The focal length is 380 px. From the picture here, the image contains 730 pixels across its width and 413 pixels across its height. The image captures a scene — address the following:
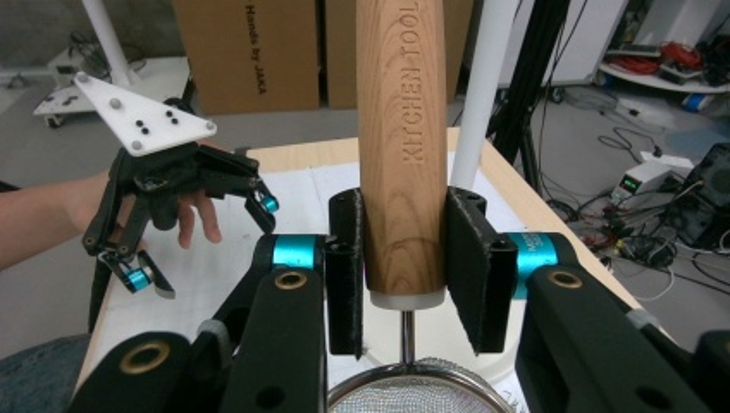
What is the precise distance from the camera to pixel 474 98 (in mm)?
257

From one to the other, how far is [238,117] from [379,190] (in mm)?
2038

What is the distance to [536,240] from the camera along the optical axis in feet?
0.269

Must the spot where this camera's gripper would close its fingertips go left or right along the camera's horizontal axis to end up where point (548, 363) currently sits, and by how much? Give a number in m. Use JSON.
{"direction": "right", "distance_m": 0.025}

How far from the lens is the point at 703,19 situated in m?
2.371

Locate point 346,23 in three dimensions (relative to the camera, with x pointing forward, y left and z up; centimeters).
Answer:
(175.9, 8.3, 86.3)

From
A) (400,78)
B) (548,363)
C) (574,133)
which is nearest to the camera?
(548,363)

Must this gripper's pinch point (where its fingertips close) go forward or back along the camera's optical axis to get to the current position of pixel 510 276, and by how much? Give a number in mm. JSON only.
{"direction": "back", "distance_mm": 38}

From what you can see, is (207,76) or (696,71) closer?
(207,76)

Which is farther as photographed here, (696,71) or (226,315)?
(696,71)

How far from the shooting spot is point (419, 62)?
0.319ft

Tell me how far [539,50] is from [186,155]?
127.2 centimetres

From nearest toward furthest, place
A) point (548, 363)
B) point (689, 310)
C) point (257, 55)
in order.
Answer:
1. point (548, 363)
2. point (689, 310)
3. point (257, 55)

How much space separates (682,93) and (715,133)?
1.575 feet

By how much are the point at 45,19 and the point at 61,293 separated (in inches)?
69.22

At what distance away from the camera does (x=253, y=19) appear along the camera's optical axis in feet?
5.557

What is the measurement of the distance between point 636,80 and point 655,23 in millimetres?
551

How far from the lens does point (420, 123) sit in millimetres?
98

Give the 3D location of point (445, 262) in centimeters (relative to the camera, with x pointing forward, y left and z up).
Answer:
(10.1, -2.2, -1.5)

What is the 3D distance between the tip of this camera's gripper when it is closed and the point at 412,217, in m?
0.016

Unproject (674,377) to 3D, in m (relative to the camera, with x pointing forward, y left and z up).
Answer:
(0.048, -0.040, -0.022)

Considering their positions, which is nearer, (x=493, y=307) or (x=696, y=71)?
(x=493, y=307)

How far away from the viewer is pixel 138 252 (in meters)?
0.280

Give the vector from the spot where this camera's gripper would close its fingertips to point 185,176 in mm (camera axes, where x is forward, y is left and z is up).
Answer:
(191, 155, 31)

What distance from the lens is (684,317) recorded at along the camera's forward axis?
3.865 ft

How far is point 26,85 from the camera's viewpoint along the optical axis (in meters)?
2.160

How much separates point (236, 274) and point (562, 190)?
158.8cm
